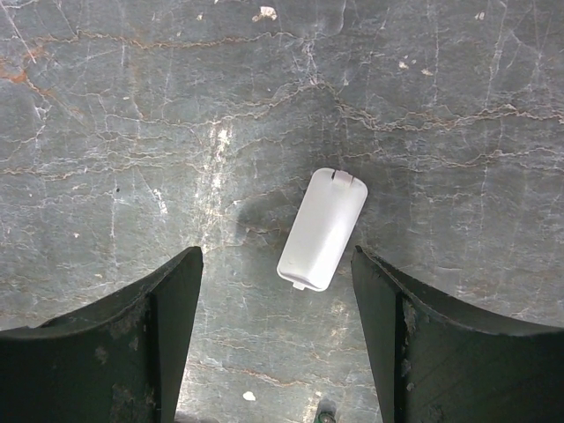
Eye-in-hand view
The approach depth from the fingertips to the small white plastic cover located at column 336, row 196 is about 0.027 metres.
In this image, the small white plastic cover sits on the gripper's right.
